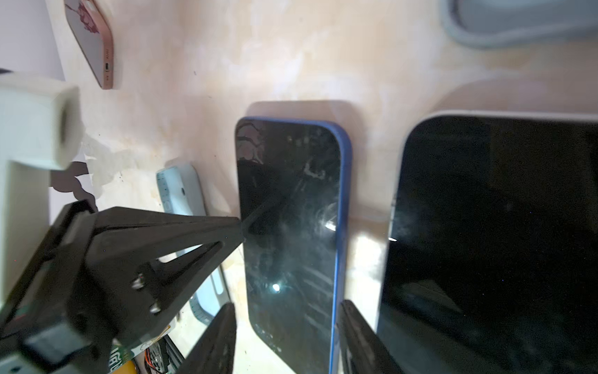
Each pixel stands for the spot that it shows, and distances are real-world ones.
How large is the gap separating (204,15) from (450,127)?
0.484ft

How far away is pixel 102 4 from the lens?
9.64 inches

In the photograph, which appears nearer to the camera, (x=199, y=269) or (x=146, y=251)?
(x=146, y=251)

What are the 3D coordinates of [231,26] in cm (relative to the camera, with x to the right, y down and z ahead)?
(-3.8, -8.3, 12.7)

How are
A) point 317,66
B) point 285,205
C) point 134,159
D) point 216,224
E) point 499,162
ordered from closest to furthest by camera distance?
point 499,162, point 317,66, point 285,205, point 216,224, point 134,159

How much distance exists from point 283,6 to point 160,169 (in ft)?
0.675

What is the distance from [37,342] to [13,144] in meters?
0.068

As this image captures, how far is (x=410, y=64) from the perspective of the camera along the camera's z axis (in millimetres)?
79

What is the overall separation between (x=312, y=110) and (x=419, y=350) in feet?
0.329

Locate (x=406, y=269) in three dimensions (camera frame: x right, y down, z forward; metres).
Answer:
(0.039, 0.028, 0.089)

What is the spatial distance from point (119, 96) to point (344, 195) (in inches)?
12.51

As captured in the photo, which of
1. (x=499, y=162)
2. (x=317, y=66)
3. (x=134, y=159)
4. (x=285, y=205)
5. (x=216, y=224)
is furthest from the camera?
(x=134, y=159)

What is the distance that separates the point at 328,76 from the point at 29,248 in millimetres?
155

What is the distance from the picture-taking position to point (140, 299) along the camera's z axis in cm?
12.5

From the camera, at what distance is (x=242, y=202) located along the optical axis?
14.7cm

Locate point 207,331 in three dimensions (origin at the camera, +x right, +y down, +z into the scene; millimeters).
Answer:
(-30, 45, 77)

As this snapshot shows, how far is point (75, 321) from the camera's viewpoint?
0.293ft

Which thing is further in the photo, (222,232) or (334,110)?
(222,232)

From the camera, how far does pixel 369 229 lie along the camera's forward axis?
4.04 inches

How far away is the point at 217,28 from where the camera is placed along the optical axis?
13.4 cm

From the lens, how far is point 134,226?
5.05 inches

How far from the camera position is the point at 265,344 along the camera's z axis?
0.600 feet

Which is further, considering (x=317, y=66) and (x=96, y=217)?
(x=96, y=217)
